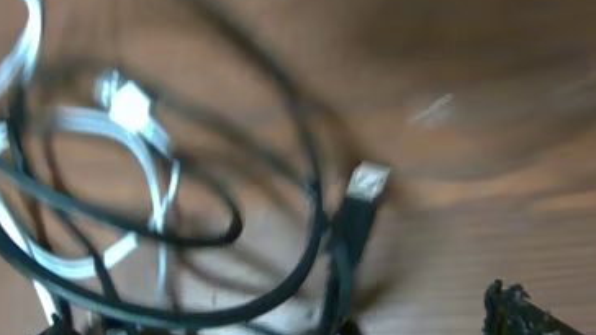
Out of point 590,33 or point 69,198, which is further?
point 69,198

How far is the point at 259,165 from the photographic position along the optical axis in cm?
22.7

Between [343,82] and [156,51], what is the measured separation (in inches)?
3.29

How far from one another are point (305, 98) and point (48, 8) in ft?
0.418

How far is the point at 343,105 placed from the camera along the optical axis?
8.78 inches

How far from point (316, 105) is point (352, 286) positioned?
0.077m

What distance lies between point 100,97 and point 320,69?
0.326ft

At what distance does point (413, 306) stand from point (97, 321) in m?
0.137

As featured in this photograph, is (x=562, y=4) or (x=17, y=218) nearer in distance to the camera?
(x=562, y=4)

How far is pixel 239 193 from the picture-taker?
0.228m

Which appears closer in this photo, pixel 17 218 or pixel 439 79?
pixel 439 79

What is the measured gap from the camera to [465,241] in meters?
0.217

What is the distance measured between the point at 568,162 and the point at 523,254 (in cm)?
4.0

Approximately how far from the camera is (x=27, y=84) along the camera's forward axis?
0.239 m

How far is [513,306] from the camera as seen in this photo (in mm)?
86

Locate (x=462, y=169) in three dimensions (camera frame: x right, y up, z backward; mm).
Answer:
(66, -1, -217)

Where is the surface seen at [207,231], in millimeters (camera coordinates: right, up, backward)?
(-40, -28, -229)

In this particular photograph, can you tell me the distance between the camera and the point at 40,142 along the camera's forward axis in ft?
0.783

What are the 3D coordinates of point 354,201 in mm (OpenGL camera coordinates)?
(23, -14, -222)

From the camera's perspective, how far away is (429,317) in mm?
219

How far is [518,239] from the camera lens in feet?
0.705
